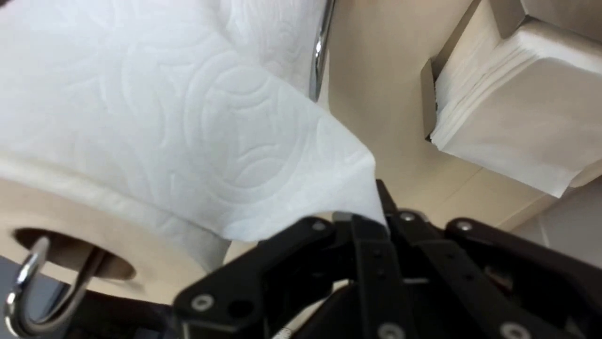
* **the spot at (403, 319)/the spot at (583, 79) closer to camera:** the spot at (403, 319)
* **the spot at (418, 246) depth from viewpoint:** 10 cm
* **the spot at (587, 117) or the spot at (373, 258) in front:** the spot at (373, 258)
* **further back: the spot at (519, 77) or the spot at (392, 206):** the spot at (519, 77)
